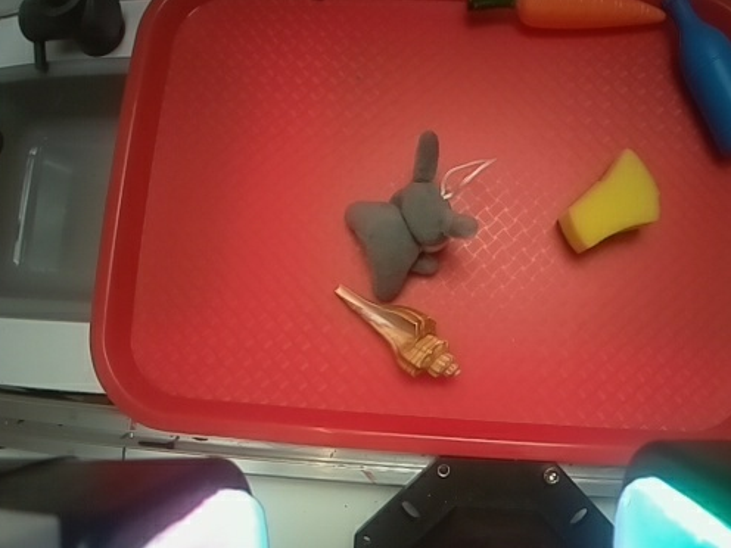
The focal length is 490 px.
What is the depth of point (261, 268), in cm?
29.4
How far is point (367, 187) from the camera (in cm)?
29.8
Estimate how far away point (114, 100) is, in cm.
30.9
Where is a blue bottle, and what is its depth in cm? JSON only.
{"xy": [718, 75], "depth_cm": 27.4}
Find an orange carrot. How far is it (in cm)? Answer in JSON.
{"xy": [575, 3], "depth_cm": 28.8}
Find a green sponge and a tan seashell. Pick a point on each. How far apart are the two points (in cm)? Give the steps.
Green sponge: at (610, 205), depth ≈ 26.6 cm
Tan seashell: at (403, 333), depth ≈ 26.8 cm
Difference across the image ≈ 13.5 cm
Depth difference = 26.8 − 26.6 = 0.2 cm
Distance = √(difference across the image² + depth difference²) = √(13.5² + 0.2²) = 13.5 cm
